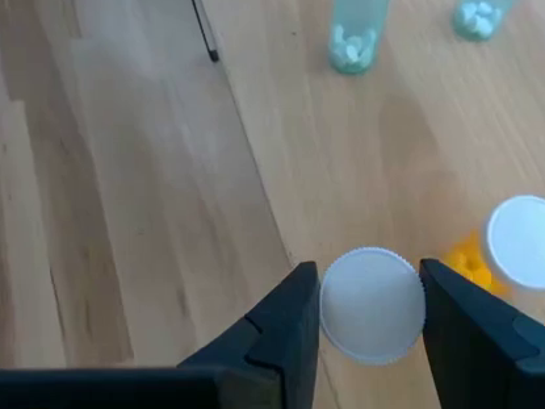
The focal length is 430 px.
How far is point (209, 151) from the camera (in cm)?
34.7
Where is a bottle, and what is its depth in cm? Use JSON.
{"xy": [353, 62], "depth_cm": 19.6}
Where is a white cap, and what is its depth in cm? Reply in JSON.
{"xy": [370, 291], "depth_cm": 9.8}
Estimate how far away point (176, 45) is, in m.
0.377
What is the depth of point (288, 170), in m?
0.185
